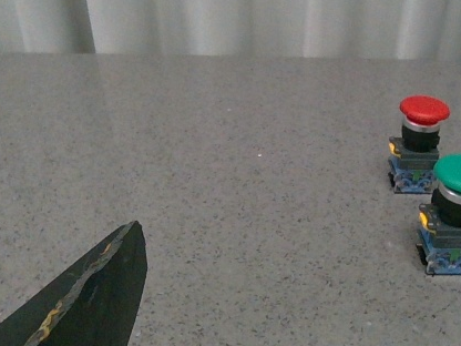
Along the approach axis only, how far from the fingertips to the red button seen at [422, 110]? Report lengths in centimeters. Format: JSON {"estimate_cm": 22.4}
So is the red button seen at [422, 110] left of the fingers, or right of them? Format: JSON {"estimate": "right"}
